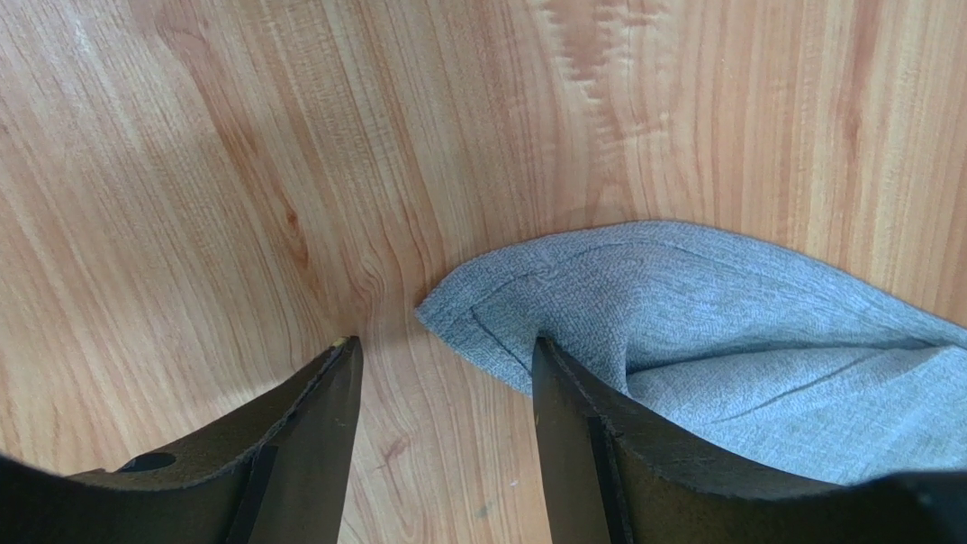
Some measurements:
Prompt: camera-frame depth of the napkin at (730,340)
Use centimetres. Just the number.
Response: 19.0

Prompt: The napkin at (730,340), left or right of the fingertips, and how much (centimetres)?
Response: right 9.2

